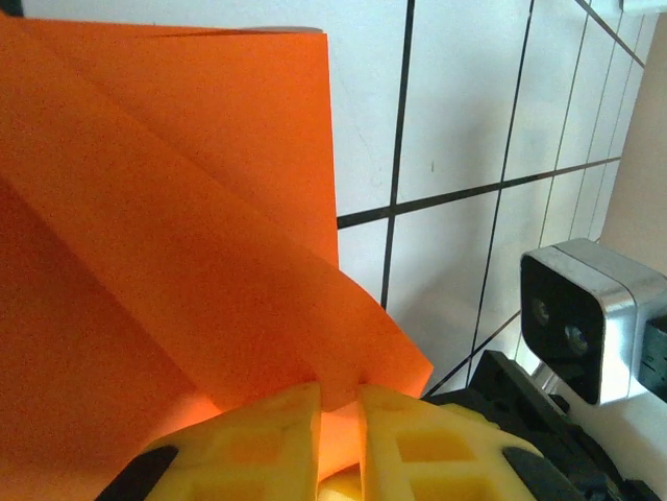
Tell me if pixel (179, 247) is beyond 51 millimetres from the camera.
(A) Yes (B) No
(A)
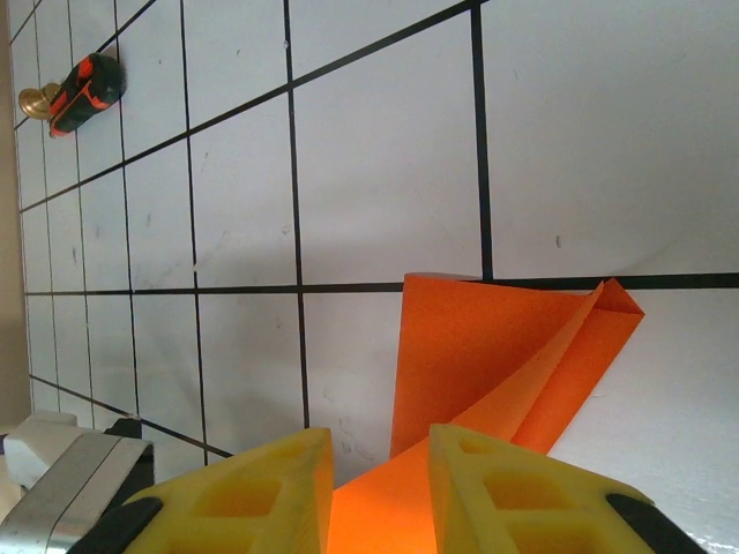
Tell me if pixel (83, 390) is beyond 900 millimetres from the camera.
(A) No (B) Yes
(A)
